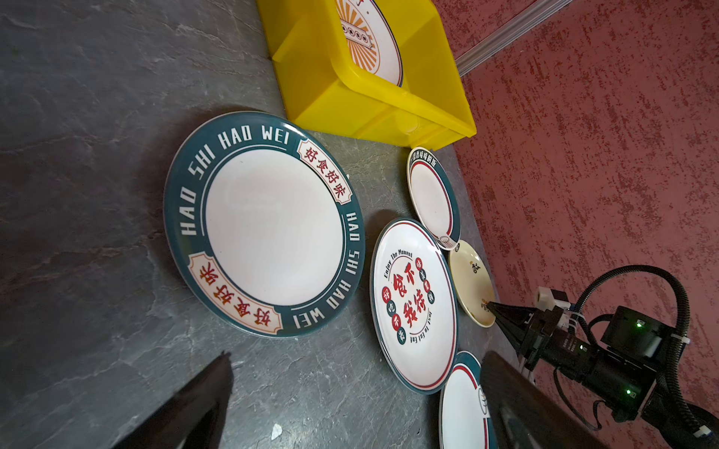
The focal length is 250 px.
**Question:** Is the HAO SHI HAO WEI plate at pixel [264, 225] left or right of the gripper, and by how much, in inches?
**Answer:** 3.1 inches to the left, roughly.

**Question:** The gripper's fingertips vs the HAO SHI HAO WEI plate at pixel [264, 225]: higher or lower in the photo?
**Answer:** The gripper's fingertips are lower in the photo.

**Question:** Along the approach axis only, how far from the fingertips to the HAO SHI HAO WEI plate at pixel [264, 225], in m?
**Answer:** The HAO SHI HAO WEI plate at pixel [264, 225] is 0.128 meters ahead.

